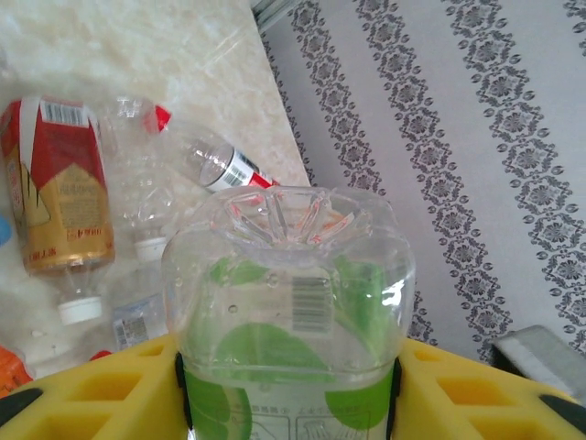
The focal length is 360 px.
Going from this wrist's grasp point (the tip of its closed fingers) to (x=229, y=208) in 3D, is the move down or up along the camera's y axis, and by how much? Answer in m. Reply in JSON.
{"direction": "up", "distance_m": 0.038}

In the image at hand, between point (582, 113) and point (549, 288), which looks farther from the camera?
point (549, 288)

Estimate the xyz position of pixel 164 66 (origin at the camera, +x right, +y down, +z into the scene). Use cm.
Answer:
(-16.6, -21.2, 48.4)

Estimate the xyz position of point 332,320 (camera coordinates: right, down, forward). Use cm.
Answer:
(0.9, 1.9, 7.0)

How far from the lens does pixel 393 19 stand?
2.079ft

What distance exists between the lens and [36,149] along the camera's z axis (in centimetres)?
27.3

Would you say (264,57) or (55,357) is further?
(264,57)

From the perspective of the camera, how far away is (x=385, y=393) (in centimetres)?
7.5

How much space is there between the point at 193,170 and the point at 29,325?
24.4 cm

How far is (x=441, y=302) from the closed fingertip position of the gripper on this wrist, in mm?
635

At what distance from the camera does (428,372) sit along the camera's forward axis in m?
0.071

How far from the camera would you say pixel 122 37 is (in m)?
0.443

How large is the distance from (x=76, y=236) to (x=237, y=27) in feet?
1.737

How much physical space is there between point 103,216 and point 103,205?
1.1 centimetres

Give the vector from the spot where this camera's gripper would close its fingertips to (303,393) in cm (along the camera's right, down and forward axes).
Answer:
(0.2, -0.1, -2.4)

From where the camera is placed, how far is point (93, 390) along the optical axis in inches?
2.75

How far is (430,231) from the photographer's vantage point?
64.8cm

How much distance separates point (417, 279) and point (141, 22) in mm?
608

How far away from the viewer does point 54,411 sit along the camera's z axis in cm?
5.8

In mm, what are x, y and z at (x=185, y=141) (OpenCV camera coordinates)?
(-134, -107, 474)

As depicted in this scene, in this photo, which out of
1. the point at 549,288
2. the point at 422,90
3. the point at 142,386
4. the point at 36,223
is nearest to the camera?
the point at 142,386

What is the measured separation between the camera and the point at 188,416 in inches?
3.25

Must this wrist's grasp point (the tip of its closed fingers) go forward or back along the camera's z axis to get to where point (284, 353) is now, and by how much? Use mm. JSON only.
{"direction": "back", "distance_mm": 24}

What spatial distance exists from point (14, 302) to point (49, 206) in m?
0.086

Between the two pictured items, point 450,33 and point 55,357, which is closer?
point 55,357

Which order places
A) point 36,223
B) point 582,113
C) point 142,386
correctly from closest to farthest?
point 142,386, point 36,223, point 582,113

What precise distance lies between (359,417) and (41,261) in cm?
27.7
